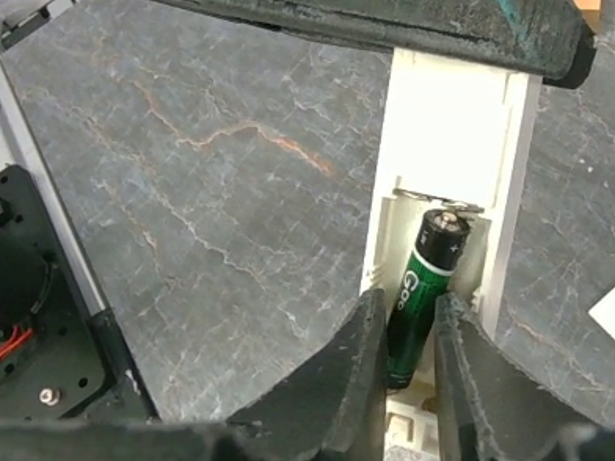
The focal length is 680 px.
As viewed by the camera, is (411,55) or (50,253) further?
(50,253)

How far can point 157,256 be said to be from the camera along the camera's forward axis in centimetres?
46.4

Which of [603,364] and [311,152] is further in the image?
[311,152]

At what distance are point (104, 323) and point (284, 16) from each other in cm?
36.1

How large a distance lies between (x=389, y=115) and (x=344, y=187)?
0.295 meters

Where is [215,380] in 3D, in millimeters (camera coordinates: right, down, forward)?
(-51, 88, 413)

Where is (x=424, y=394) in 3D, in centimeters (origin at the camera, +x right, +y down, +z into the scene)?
(2.6, 3.6, 14.6)

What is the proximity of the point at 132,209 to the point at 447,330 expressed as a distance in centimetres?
40.1

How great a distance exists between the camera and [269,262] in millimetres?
431

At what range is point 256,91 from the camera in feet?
1.612

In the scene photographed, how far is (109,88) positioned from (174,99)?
6.1cm

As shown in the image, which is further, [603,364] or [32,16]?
[32,16]

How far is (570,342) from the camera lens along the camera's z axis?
34.4cm

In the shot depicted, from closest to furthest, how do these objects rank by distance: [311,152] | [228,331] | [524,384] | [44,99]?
[524,384]
[228,331]
[311,152]
[44,99]

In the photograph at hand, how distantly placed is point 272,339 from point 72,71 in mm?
294

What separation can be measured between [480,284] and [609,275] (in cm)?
24.9

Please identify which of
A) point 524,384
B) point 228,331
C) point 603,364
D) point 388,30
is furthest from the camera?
point 228,331

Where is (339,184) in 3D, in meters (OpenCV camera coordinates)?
(0.022, -0.030, 0.435)

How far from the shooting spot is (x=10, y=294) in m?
0.443

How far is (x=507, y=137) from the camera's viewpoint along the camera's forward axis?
12.9 centimetres

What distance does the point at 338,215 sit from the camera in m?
0.427

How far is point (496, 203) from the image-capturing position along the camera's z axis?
13.2 centimetres

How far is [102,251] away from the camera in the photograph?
1.583 feet
